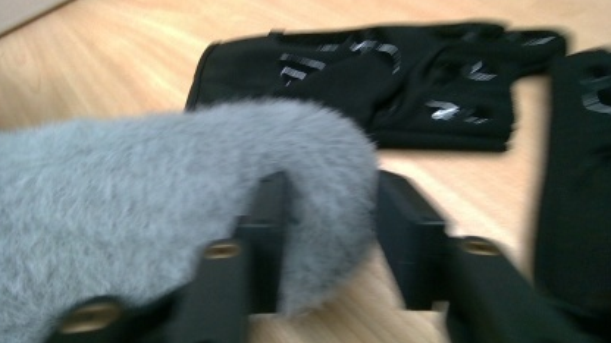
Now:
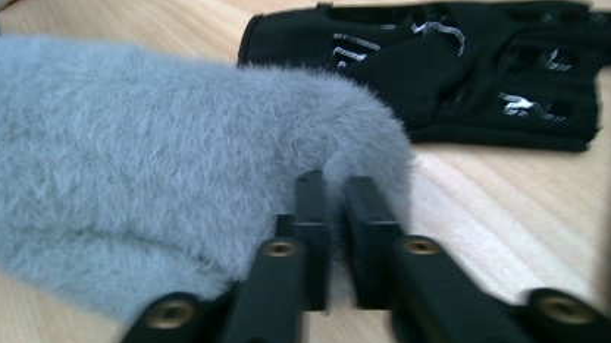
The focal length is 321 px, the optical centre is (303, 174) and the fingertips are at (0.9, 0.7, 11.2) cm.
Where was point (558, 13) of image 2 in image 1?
[478, 32]
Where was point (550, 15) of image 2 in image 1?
[472, 33]
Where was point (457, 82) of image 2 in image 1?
[391, 94]
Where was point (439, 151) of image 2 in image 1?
[379, 157]
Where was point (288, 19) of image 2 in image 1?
[242, 45]
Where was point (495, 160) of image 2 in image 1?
[429, 162]
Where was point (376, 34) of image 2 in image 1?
[320, 53]
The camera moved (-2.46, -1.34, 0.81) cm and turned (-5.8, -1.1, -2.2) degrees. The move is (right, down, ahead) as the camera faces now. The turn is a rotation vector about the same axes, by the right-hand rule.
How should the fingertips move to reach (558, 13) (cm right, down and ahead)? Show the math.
Match in image 1: (478, 32)
Lens distortion: small
With the camera's turn undone = (478, 32) rotated by (5.8, 1.1, 2.2) degrees = (502, -3)
Shift in x = 502 - 558 = -56 px
Pixels from centre = 502 - 303 = 199 px
Depth = (focal length × move right - pixels from centre × move ahead) / shift = (321 × (-2.46) - 199 × 0.81) / (-56) = (-789.66 - 161.19) / (-56) = -950.85 / (-56) = 17.0 cm
Right of the camera ≈ 13.7 cm
Down from the camera ≈ -8.6 cm
Offset = (right, down, depth) - fingertips = (13.7, -8.6, 17.0) - (0.9, 0.7, 11.2) = (12.8, -9.3, 5.8) cm
Is that point where the fingertips would close? no
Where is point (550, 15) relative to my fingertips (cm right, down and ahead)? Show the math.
Match in image 1: (472, 33)
Lens distortion: small
With the camera's turn undone = (472, 33) rotated by (5.8, 1.1, 2.2) degrees = (495, -2)
Shift in x = 495 - 550 = -55 px
Pixels from centre = 495 - 303 = 192 px
Depth = (focal length × move right - pixels from centre × move ahead) / shift = (321 × (-2.46) - 192 × 0.81) / (-55) = (-789.66 - 155.52) / (-55) = -945.18 / (-55) = 17.2 cm
Right of the camera ≈ 13.4 cm
Down from the camera ≈ -8.6 cm
Offset = (right, down, depth) - fingertips = (13.4, -8.6, 17.2) - (0.9, 0.7, 11.2) = (12.5, -9.3, 6.0) cm
Is that point where the fingertips would close? no
